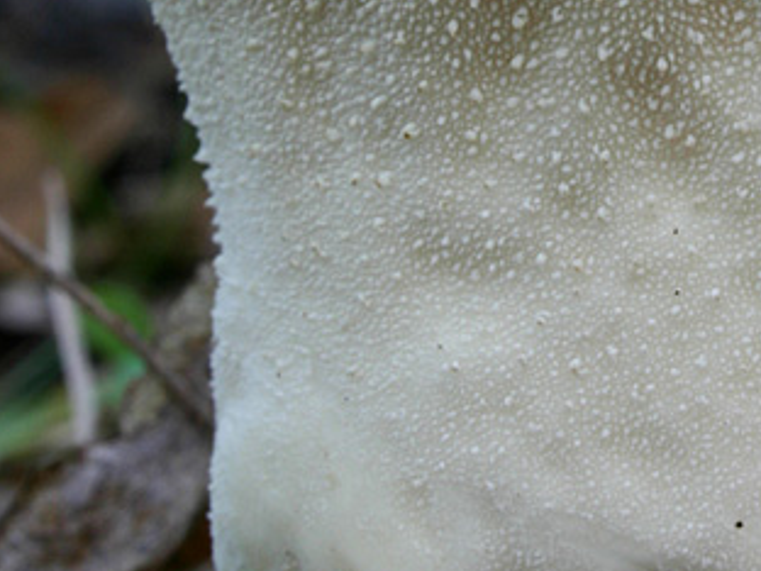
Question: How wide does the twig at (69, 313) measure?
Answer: 0.2 centimeters

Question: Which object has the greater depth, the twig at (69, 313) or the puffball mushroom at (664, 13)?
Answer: the twig

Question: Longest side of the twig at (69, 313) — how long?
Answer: 1.8 centimeters

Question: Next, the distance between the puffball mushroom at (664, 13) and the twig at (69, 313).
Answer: 7.4 centimeters

